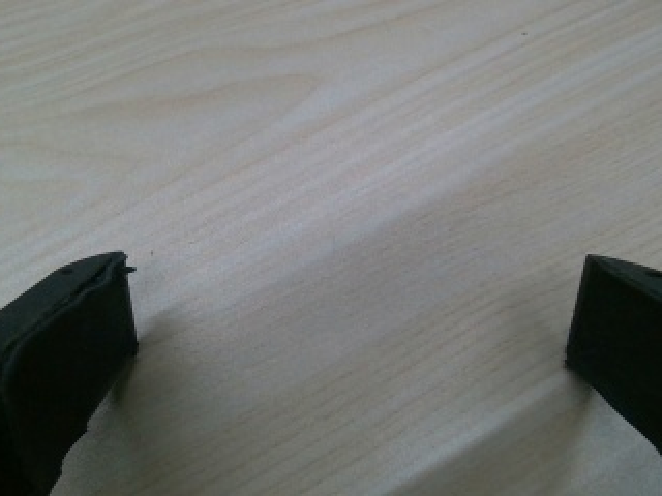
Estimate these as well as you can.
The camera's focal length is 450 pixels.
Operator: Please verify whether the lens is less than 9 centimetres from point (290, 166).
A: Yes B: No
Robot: B: No
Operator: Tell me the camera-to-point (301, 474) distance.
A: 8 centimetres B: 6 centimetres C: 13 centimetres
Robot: A: 8 centimetres
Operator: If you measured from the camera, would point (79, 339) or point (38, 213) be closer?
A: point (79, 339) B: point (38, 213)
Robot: A: point (79, 339)
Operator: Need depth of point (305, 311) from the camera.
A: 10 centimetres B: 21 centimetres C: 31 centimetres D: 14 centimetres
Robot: A: 10 centimetres
